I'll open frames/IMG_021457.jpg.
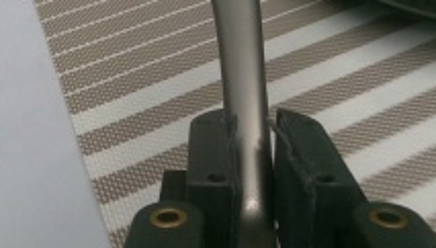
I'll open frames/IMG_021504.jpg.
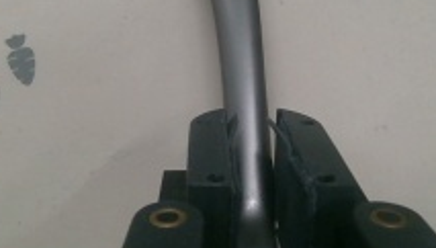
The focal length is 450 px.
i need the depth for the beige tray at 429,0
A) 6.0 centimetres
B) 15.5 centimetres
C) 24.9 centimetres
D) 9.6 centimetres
B) 15.5 centimetres
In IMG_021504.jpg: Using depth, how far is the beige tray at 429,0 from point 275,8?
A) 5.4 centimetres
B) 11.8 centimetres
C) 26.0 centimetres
A) 5.4 centimetres
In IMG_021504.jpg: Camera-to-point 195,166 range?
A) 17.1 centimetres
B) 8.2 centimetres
B) 8.2 centimetres
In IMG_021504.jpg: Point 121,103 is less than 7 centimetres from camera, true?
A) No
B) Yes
A) No
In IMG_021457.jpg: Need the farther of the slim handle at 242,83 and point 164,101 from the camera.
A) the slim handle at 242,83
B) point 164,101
B) point 164,101
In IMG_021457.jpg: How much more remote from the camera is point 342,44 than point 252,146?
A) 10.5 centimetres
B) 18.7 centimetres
A) 10.5 centimetres
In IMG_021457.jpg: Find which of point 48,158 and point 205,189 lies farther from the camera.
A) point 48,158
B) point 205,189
A) point 48,158
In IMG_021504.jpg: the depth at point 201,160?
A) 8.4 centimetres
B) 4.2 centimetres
A) 8.4 centimetres
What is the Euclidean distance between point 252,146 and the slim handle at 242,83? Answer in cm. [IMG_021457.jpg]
1.7 centimetres
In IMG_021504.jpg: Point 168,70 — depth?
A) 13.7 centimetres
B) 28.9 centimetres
A) 13.7 centimetres
